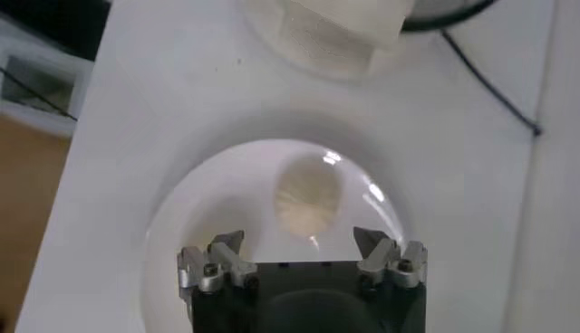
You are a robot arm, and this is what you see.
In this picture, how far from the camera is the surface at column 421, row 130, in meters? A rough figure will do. Around 0.41 m.
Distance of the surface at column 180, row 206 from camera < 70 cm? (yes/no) yes
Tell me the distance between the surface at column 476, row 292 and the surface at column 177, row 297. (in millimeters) approx 394 mm
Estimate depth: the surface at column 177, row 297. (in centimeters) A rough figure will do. It's roughly 34 cm from the lens.
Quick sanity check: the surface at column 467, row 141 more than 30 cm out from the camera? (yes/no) yes
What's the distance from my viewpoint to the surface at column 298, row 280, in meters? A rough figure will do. Roughly 0.15 m.
